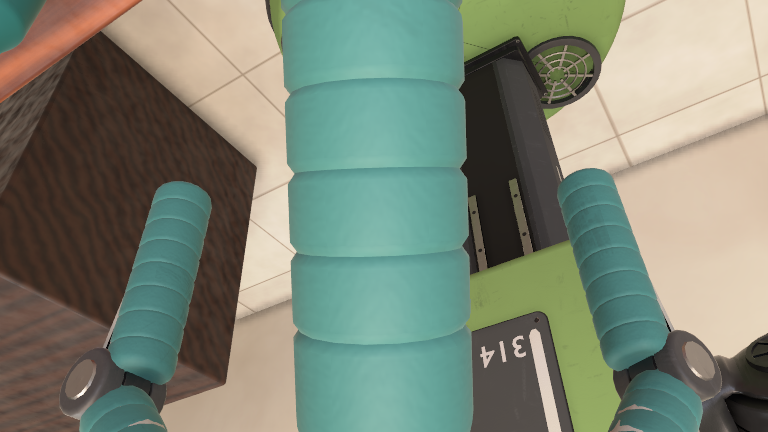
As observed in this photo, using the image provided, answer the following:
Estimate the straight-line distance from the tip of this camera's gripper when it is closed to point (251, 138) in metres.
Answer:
1.286

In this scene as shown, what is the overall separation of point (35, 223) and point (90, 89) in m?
0.300

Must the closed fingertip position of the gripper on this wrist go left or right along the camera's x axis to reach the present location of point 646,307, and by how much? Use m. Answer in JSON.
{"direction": "right", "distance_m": 0.054}

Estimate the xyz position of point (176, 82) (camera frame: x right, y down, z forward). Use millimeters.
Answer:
(-427, -274, 1247)

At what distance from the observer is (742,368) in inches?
14.46

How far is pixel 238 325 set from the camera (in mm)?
1960

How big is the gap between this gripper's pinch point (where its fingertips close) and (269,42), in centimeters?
111.8

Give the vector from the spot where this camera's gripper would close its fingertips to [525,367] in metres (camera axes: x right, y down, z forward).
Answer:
(0.099, 0.130, 0.291)

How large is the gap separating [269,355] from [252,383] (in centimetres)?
9.2

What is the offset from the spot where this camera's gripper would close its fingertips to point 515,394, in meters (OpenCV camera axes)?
(0.091, 0.147, 0.284)

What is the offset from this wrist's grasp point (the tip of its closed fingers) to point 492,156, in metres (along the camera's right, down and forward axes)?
(0.146, -0.054, 0.682)

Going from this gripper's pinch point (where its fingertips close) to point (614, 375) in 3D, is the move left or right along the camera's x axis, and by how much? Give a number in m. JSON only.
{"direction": "right", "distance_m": 0.049}

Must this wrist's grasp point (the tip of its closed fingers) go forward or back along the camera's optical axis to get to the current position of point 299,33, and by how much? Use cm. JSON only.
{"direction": "back", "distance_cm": 8.8}

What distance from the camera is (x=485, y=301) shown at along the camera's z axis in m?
0.470

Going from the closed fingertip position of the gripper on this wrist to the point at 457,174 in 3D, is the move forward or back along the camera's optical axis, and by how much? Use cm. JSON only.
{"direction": "back", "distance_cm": 8.6}

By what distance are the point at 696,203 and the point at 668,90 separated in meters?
0.256

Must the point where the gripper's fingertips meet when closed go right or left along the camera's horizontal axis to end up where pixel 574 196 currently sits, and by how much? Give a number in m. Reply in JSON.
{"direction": "right", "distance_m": 0.046}

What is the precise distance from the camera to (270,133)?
1362 mm

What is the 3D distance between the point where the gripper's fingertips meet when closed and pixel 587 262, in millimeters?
58

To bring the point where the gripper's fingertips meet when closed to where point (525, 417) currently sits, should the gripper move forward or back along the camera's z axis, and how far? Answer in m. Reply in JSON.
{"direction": "forward", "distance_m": 0.272}
